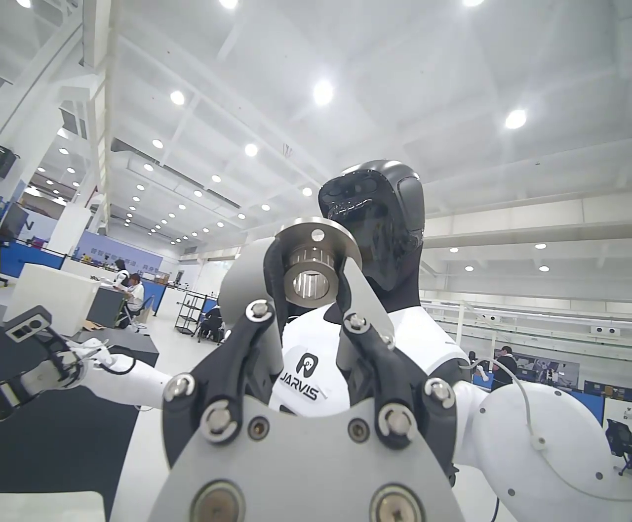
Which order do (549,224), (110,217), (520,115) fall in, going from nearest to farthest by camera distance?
(520,115) < (549,224) < (110,217)

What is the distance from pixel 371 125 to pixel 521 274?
5.684 meters

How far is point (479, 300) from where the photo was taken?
6.491 m

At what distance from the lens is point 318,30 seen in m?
3.108

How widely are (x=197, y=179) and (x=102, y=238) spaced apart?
3030mm

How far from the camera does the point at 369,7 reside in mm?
2765

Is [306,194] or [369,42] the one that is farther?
[306,194]

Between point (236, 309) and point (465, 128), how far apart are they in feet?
16.826

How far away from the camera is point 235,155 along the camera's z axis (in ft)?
17.619

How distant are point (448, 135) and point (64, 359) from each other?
17.021ft

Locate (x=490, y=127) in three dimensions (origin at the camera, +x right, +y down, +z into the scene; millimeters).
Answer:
(3012, -2265, 3691)

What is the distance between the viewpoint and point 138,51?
3.666 meters

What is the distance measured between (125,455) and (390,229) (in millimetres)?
1458

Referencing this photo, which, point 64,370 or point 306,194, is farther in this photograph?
point 306,194

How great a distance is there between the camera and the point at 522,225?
4.590 metres

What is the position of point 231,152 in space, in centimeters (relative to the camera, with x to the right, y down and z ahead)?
(-174.3, -255.9, 530.2)

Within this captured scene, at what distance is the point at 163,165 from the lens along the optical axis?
614.8cm

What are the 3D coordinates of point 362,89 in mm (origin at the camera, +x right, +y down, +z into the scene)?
(884, -2823, 3696)

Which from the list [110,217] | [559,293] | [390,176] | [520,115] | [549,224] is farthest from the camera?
[110,217]

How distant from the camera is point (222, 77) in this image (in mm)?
3913

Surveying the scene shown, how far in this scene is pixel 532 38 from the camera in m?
2.556

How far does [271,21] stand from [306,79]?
0.897m

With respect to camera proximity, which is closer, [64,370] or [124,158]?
[64,370]
